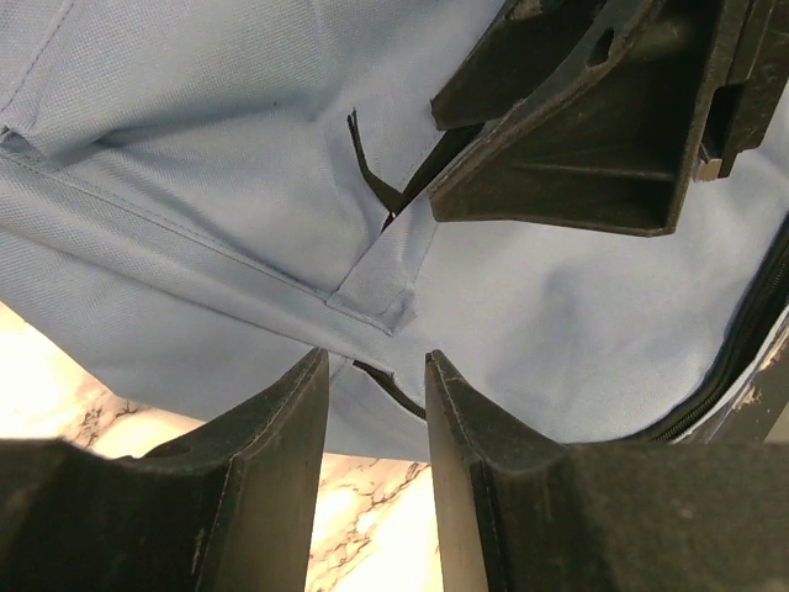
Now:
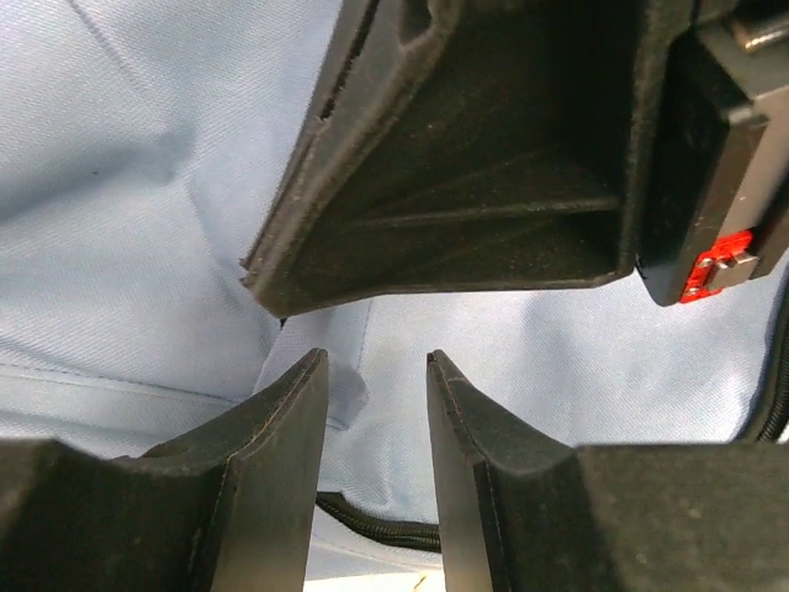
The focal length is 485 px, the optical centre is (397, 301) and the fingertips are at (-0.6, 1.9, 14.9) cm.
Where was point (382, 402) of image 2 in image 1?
[428, 319]
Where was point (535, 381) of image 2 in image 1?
[545, 334]
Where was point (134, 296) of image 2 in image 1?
[279, 193]
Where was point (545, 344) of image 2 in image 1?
[557, 305]
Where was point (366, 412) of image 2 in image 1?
[416, 323]
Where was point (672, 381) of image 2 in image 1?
[651, 349]
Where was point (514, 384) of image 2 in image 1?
[528, 334]
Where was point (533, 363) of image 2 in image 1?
[546, 317]
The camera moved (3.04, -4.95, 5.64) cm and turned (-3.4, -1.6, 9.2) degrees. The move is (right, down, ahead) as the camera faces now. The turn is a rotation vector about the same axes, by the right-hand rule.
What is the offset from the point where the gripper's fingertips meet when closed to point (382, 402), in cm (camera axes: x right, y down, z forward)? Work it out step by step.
Same point in image 1: (428, 319)
Lens distortion: small
With the camera's turn undone = (428, 319) rotated by (3.4, 1.6, -9.2) degrees = (442, 284)
Shift in y = 284 − 402 = -118 px
Pixels from centre = 284 − 301 = -17 px
Depth = (focal length × move down − pixels from centre × move ahead) / shift = (485 × (-4.95) − (-17) × 5.64) / (-118) = (-2400.75 − (-95.88)) / (-118) = -2304.87 / (-118) = 19.5 cm
Right of the camera = (x − centre x) × depth / focal length = (382 − 397) × 19.5 / 485 = -0.6 cm
Down from the camera = (y − centre y) × depth / focal length = (402 − 301) × 19.5 / 485 = 4.1 cm
From the fingertips = (right, down, depth) − fingertips = (-0.6, 4.1, 19.5) − (-0.6, 1.9, 14.9) = (0.0, 2.2, 4.6) cm
If I closed now, would that point be between the fingertips? no
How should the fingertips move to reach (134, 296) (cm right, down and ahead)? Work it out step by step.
Same point in image 1: (279, 193)
Lens distortion: small
With the camera's turn undone = (279, 193) rotated by (3.4, 1.6, -9.2) degrees = (274, 183)
Shift in x = 274 − 134 = 140 px
Pixels from centre = 274 − 397 = -123 px
Depth = (focal length × move right − pixels from centre × move ahead) / shift = (485 × 3.04 − (-123) × 5.64) / 140 = (1474.4 − (-693.72)) / 140 = 2168.12 / 140 = 15.5 cm
Right of the camera = (x − centre x) × depth / focal length = (134 − 397) × 15.5 / 485 = -8.4 cm
Down from the camera = (y − centre y) × depth / focal length = (296 − 301) × 15.5 / 485 = -0.2 cm
From the fingertips = (right, down, depth) − fingertips = (-8.4, -0.2, 15.5) − (-0.6, 1.9, 14.9) = (-7.8, -2.1, 0.6) cm
If I closed now, would that point be between the fingertips? no
